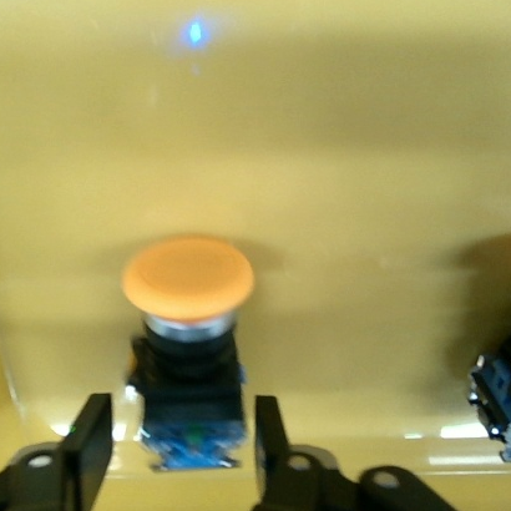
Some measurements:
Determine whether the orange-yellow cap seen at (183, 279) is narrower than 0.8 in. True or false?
false
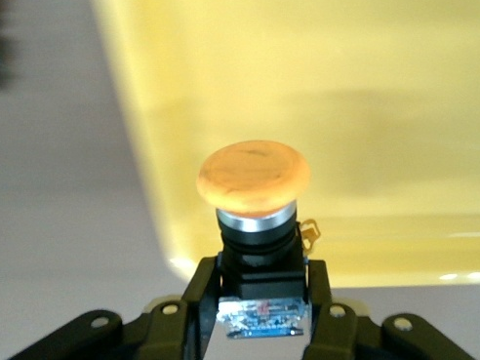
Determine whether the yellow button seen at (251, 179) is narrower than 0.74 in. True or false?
false
